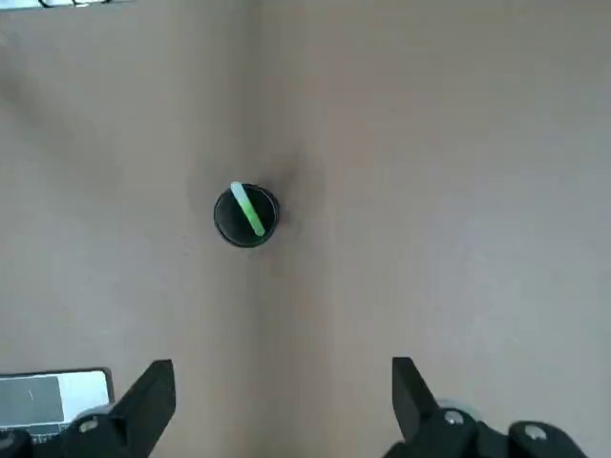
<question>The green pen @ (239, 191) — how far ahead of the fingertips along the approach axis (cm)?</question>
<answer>34.2 centimetres.</answer>
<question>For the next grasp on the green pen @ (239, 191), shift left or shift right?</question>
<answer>My answer: left.</answer>
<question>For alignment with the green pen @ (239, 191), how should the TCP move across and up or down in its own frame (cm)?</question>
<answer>Move 8.2 centimetres to the left and 6.7 centimetres up.</answer>
